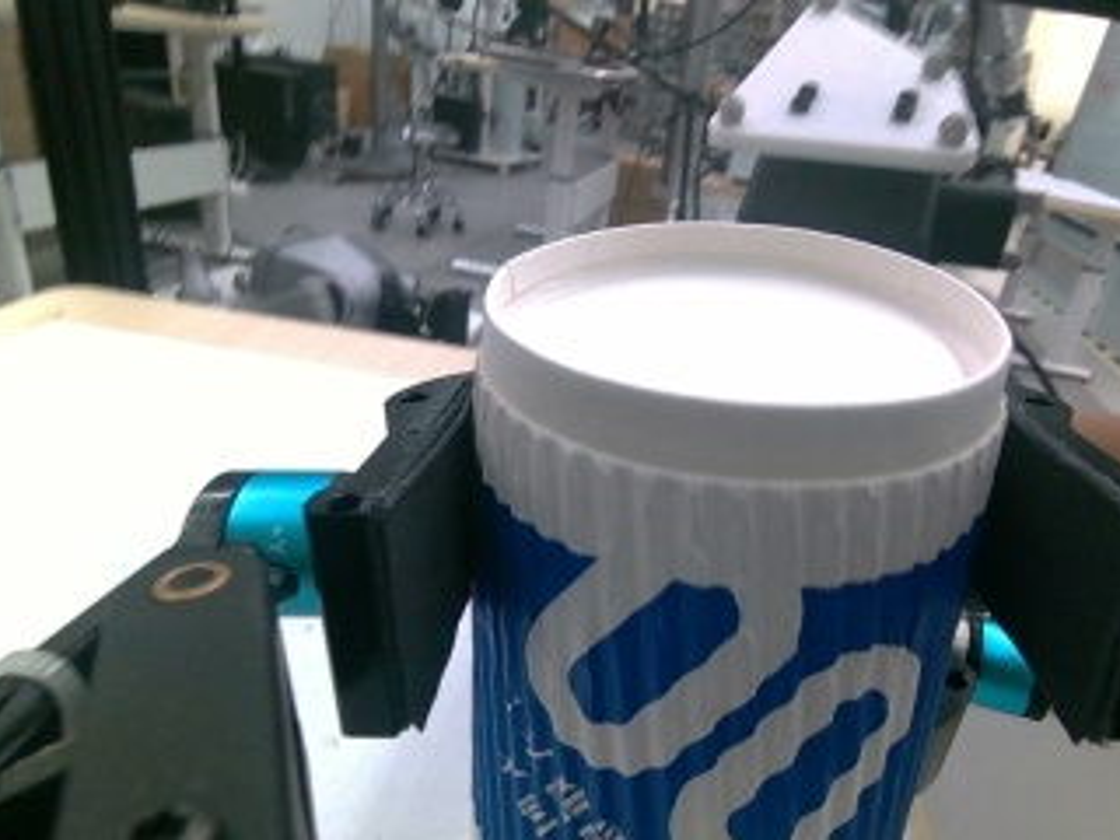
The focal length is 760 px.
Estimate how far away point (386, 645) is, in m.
0.073
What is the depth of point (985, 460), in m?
0.079
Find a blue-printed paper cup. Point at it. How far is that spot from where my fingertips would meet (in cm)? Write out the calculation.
Where the fingertips would meet: at (712, 469), depth: about 11.4 cm
Blue-printed paper cup: at (743, 372), depth: about 8.0 cm
Forward = object depth - fingertip depth = 8.0 - 11.4 = -3.4 cm
Right of the fingertips: about 0.0 cm
Down from the fingertips: about -1.2 cm
Total distance = sqrt(forward^2 + right^2 + down^2) = sqrt((-3.4)^2 + 0.0^2 + (-1.2)^2) = 3.6 cm
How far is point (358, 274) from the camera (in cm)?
182.3
